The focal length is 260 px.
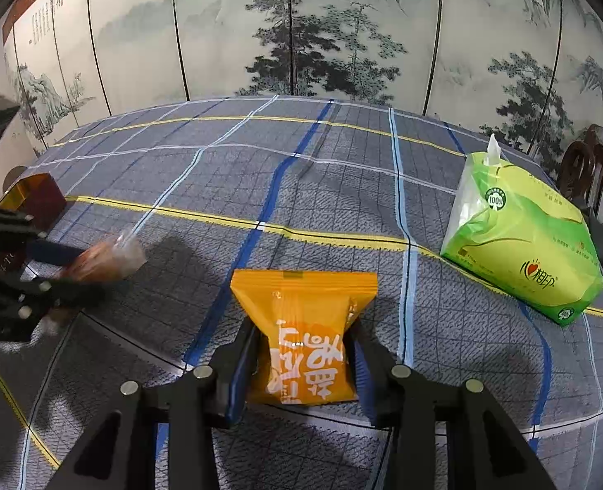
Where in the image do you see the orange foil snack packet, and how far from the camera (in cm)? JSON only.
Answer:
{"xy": [305, 334], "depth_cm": 8.9}

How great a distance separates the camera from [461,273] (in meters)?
0.136

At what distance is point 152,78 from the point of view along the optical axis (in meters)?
0.819

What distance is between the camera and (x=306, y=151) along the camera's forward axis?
0.839ft

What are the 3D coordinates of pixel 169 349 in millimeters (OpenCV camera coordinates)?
(-71, 55, 115)

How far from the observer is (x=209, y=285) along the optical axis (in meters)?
0.144

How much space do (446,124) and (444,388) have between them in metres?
0.449

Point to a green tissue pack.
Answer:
(518, 252)

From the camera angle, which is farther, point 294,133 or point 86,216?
point 294,133

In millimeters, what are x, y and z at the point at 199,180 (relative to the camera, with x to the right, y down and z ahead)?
(-95, -61, 221)

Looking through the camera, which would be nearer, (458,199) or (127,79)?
(458,199)

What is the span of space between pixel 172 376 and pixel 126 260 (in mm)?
85

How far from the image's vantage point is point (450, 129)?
34.7 centimetres

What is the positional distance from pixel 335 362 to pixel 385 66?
93.2 centimetres

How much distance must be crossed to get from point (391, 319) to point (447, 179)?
0.185m

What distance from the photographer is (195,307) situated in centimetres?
13.3

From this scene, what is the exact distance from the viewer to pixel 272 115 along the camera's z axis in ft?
1.122

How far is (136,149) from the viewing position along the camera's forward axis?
29.7cm

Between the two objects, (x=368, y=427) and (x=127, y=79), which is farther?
(x=127, y=79)
